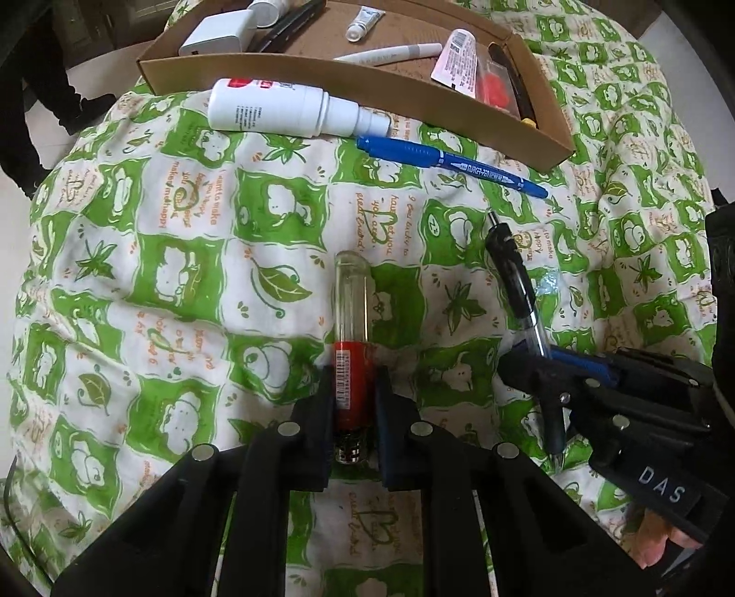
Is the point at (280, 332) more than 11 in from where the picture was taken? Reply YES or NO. NO
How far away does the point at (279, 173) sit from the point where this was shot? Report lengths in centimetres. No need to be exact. 12 cm
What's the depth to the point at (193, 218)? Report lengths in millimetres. 105 mm
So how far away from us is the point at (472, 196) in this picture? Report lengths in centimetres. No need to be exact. 15 cm
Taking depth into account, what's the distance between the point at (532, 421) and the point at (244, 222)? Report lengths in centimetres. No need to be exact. 17 cm
